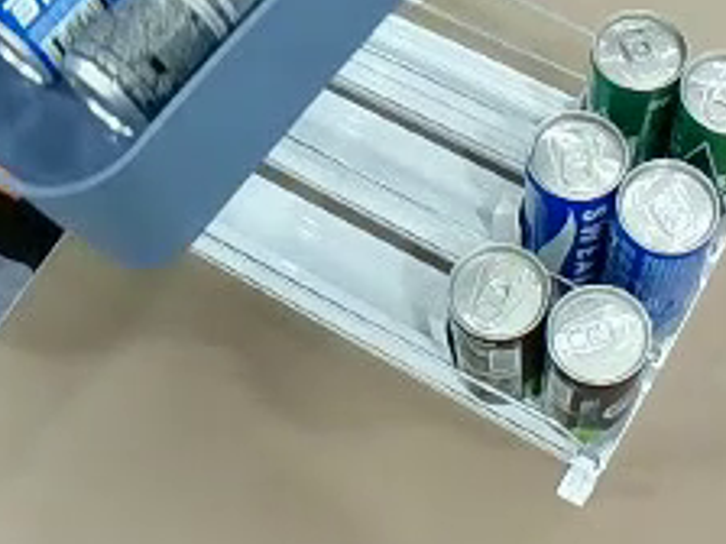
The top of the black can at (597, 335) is 13 cm above the work surface.
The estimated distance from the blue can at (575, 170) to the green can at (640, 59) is 8 cm.
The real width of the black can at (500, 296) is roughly 4 cm.
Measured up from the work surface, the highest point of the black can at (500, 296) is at 13 cm.
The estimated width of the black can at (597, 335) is 5 cm.
